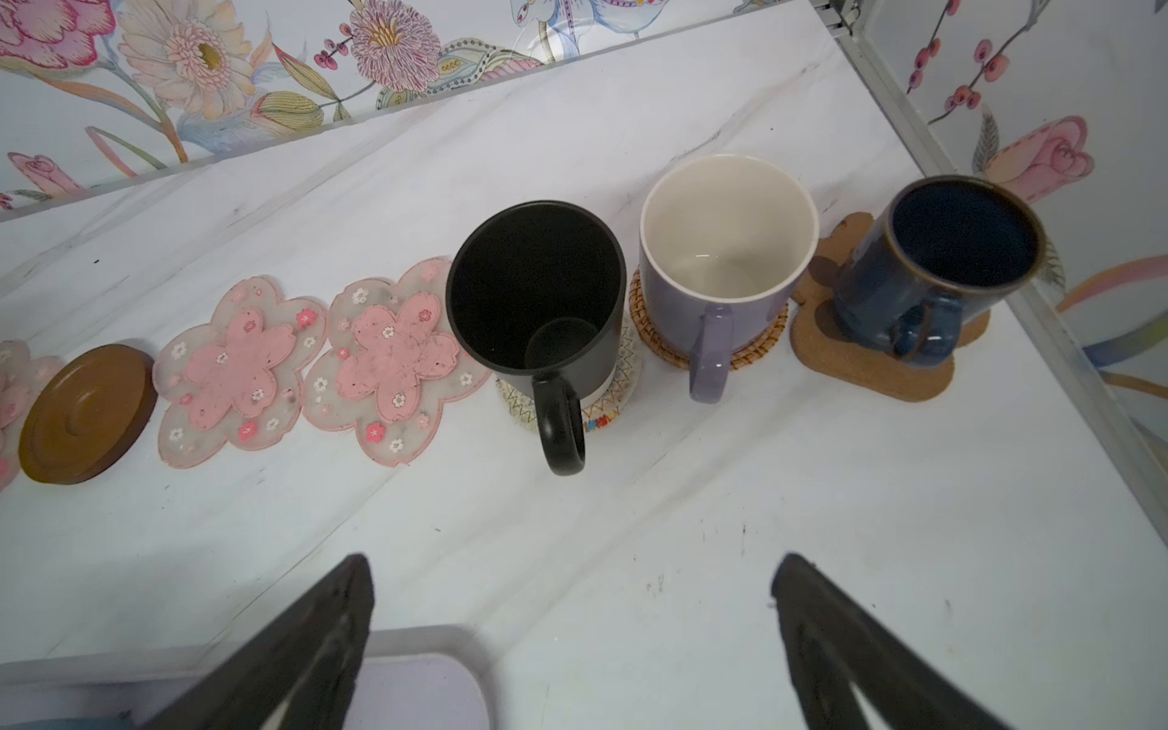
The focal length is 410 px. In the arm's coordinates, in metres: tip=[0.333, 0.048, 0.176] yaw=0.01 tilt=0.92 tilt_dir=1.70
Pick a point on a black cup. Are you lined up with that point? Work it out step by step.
Black cup: pixel (537, 272)
Where the gripper would land if it went straight down: (611, 560)
Gap right in the picture ≈ -0.032 m
Gap up in the picture ≈ 0.147 m
Picture right, in the arm's axes = (cos(yaw), sin(yaw)) = (cos(0.01), sin(0.01)) = (1.000, 0.010)
Picture up, in the arm's axes = (-sin(yaw), cos(yaw)) = (-0.010, 1.000)
Move = gap right * picture right + gap up * picture up = -0.032 * (1.000, 0.010) + 0.147 * (-0.010, 1.000) = (-0.033, 0.147) m
New position = tip + move = (0.333, 0.048) + (-0.033, 0.147) = (0.300, 0.195) m
Distance to move = sqrt((-0.033)^2 + 0.147^2) = 0.151 m
Lined up (within 0.02 m)? 0.151 >= 0.02, so no
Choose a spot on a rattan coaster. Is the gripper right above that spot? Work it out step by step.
Rattan coaster: pixel (659, 348)
Where the gripper would land if it went straight down: (611, 560)
Gap right in the picture ≈ 0.040 m
Gap up in the picture ≈ 0.123 m
Picture right, in the arm's axes = (cos(yaw), sin(yaw)) = (cos(0.01), sin(0.01)) = (1.000, 0.010)
Picture up, in the arm's axes = (-sin(yaw), cos(yaw)) = (-0.010, 1.000)
Move = gap right * picture right + gap up * picture up = 0.040 * (1.000, 0.010) + 0.123 * (-0.010, 1.000) = (0.039, 0.123) m
New position = tip + move = (0.333, 0.048) + (0.039, 0.123) = (0.372, 0.171) m
Distance to move = sqrt(0.039^2 + 0.123^2) = 0.129 m
Lined up (within 0.02 m)? 0.129 >= 0.02, so no
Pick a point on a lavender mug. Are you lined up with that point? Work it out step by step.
Lavender mug: pixel (727, 214)
Where the gripper would land if it went straight down: (611, 560)
Gap right in the picture ≈ 0.086 m
Gap up in the picture ≈ 0.179 m
Picture right, in the arm's axes = (cos(yaw), sin(yaw)) = (cos(0.01), sin(0.01)) = (1.000, 0.010)
Picture up, in the arm's axes = (-sin(yaw), cos(yaw)) = (-0.010, 1.000)
Move = gap right * picture right + gap up * picture up = 0.086 * (1.000, 0.010) + 0.179 * (-0.010, 1.000) = (0.084, 0.180) m
New position = tip + move = (0.333, 0.048) + (0.084, 0.180) = (0.417, 0.228) m
Distance to move = sqrt(0.084^2 + 0.180^2) = 0.199 m
Lined up (within 0.02 m)? 0.199 >= 0.02, so no
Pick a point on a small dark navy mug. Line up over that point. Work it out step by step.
Small dark navy mug: pixel (955, 244)
Where the gripper would land if it went straight down: (611, 560)
Gap right in the picture ≈ 0.197 m
Gap up in the picture ≈ 0.141 m
Picture right, in the arm's axes = (cos(yaw), sin(yaw)) = (cos(0.01), sin(0.01)) = (1.000, 0.010)
Picture up, in the arm's axes = (-sin(yaw), cos(yaw)) = (-0.010, 1.000)
Move = gap right * picture right + gap up * picture up = 0.197 * (1.000, 0.010) + 0.141 * (-0.010, 1.000) = (0.196, 0.143) m
New position = tip + move = (0.333, 0.048) + (0.196, 0.143) = (0.529, 0.191) m
Distance to move = sqrt(0.196^2 + 0.143^2) = 0.243 m
Lined up before moving (within 0.02 m)? 0.243 >= 0.02, so no
